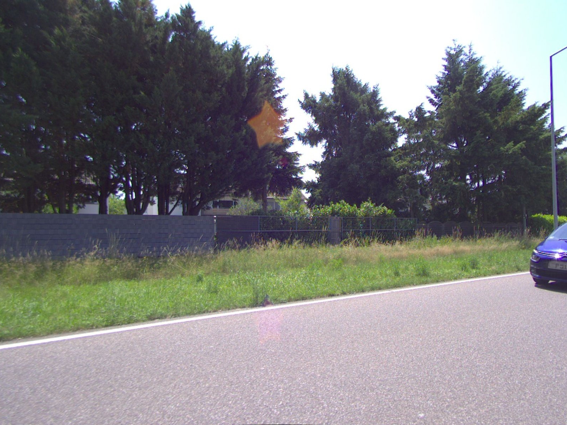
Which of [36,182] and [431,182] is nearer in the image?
[36,182]

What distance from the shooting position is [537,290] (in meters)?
7.47

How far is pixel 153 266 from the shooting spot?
9256 millimetres

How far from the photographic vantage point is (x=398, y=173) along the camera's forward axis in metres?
27.2

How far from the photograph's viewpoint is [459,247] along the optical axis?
1618 centimetres

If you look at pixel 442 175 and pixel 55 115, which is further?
pixel 442 175

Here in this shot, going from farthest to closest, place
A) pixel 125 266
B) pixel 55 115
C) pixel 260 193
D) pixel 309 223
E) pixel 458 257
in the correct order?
pixel 260 193 > pixel 309 223 > pixel 458 257 > pixel 55 115 > pixel 125 266

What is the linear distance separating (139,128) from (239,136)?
13.3ft

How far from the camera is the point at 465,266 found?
10.6m

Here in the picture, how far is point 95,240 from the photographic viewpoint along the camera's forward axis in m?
14.6

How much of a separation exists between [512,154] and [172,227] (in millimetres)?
24839

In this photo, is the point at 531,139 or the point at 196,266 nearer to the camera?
the point at 196,266

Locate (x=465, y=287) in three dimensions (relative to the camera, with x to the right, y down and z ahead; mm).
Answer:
(4040, 1598, 7756)

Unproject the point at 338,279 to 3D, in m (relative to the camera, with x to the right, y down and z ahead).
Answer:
(1.39, 1.60, 8.70)

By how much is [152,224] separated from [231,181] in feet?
13.3

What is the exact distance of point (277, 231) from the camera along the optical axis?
1928 cm

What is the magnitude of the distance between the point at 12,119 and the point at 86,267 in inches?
218

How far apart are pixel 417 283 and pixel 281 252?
4714 mm

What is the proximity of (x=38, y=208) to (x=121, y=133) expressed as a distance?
5812 millimetres

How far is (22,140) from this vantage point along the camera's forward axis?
41.5 feet

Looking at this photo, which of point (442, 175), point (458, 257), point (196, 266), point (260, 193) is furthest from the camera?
point (442, 175)

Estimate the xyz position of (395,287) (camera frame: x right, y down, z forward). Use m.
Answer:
(2.46, 1.58, 7.67)

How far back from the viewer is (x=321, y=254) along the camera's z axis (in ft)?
39.6
